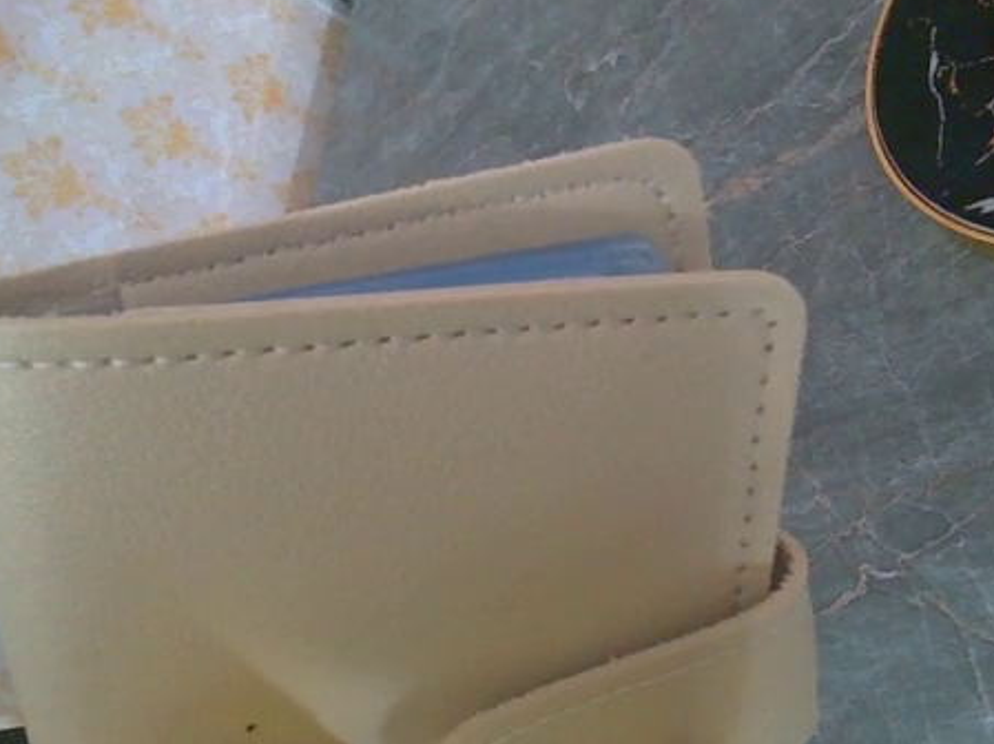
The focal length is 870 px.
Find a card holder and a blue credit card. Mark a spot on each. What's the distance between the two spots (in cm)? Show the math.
Card holder: at (439, 534), depth ≈ 7.6 cm
Blue credit card: at (627, 255), depth ≈ 7.8 cm
Offset across the image ≈ 3.0 cm
Depth offset = 7.8 - 7.6 = 0.2 cm
Total distance = √(offset across the image² + depth offset²) = √(3.0² + 0.2²) = 3.0 cm
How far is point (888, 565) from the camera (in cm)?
26.0
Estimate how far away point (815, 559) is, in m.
0.278
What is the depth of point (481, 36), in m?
0.513
